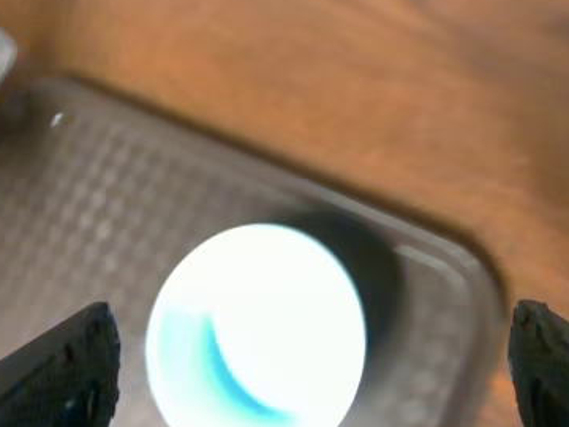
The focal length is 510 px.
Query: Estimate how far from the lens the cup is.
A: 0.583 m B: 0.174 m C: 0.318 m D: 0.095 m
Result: C
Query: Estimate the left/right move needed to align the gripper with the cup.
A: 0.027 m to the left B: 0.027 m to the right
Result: A
